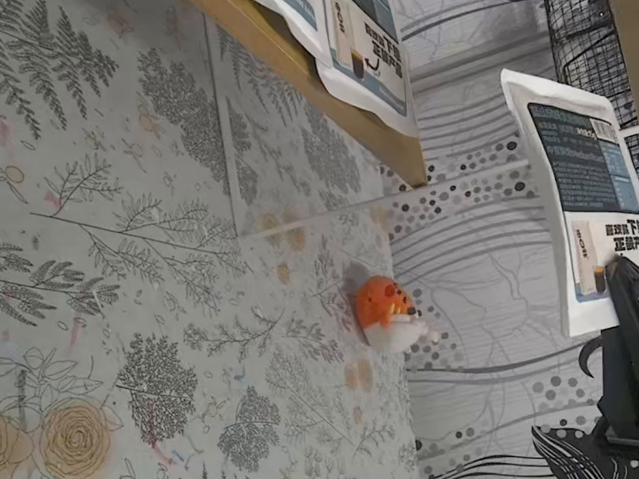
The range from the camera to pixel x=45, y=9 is 36.2 centimetres.
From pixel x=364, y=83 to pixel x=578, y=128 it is 12.8 centimetres.
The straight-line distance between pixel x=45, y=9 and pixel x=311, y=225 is 29.2 centimetres.
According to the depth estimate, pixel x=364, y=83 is 27.8 centimetres from the camera.
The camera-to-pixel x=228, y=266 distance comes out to 44.5 centimetres.
